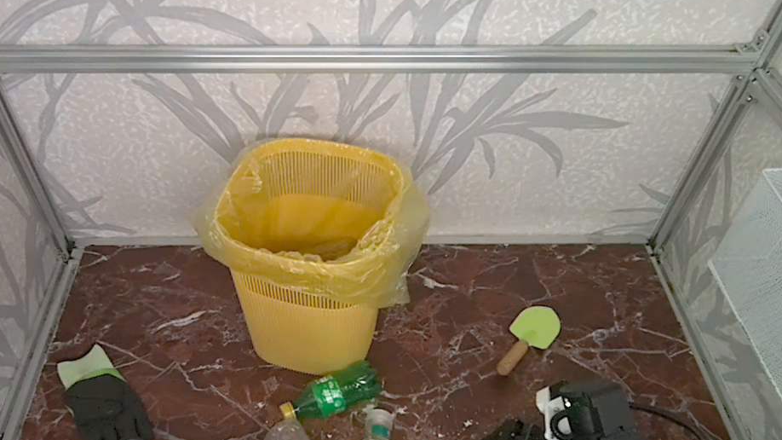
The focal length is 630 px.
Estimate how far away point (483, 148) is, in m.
1.14
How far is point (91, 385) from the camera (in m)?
1.03
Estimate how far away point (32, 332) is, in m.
1.16
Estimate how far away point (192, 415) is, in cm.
100.1
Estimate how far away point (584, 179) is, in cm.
118.8
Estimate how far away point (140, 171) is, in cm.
116.0
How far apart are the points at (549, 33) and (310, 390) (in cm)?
66.6
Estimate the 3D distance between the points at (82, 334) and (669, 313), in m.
1.06
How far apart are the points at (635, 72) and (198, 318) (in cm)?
84.8
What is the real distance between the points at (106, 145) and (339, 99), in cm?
42.3
